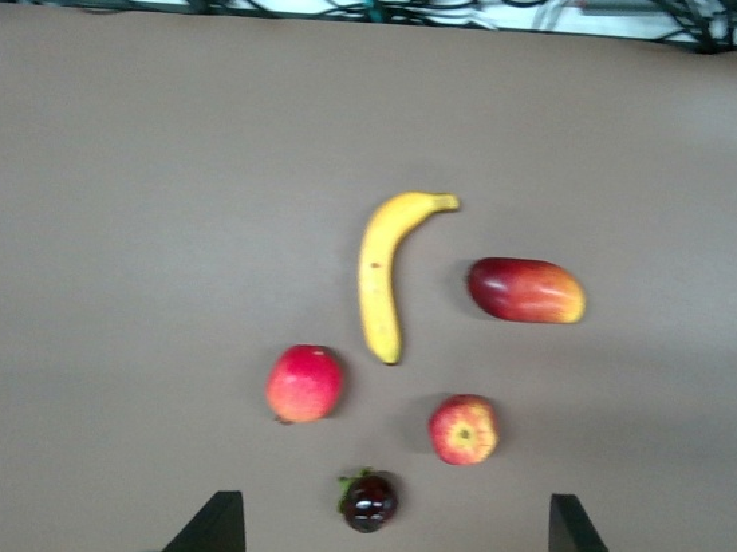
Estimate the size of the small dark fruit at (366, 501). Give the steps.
Physical size ≈ 5.9 cm
Opposite edges: (354, 476), (380, 527)
Size in pixels = √((380 − 354)² + (527 − 476)²) = 57 px
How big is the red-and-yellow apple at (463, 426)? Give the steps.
Physical size ≈ 6.9 cm
Opposite edges: (463, 394), (463, 464)
Size in pixels = 464 − 394 = 70 px
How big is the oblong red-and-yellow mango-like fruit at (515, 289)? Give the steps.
Physical size ≈ 12.2 cm
Opposite edges: (467, 286), (585, 295)
Size in pixels = √((585 − 467)² + (295 − 286)²) = 118 px
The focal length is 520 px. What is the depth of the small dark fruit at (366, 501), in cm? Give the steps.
Depth = focal length × physical size ÷ size in pixels = 520 × 5.9 ÷ 57 = 53.8 cm
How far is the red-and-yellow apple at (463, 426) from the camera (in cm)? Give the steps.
Depth = focal length × physical size ÷ size in pixels = 520 × 6.9 ÷ 70 = 51.3 cm
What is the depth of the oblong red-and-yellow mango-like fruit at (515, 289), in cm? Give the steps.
Depth = focal length × physical size ÷ size in pixels = 520 × 12.2 ÷ 118 = 53.8 cm
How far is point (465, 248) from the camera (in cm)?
56.9
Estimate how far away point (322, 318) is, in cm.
58.0
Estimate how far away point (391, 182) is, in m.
0.570
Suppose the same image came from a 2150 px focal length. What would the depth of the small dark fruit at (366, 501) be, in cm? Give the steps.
Depth = focal length × physical size ÷ size in pixels = 2150 × 5.9 ÷ 57 = 222.5 cm
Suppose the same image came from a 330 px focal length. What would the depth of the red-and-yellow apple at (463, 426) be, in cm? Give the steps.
Depth = focal length × physical size ÷ size in pixels = 330 × 6.9 ÷ 70 = 32.5 cm
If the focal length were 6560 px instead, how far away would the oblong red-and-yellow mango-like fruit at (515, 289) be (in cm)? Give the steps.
Depth = focal length × physical size ÷ size in pixels = 6560 × 12.2 ÷ 118 = 678.2 cm
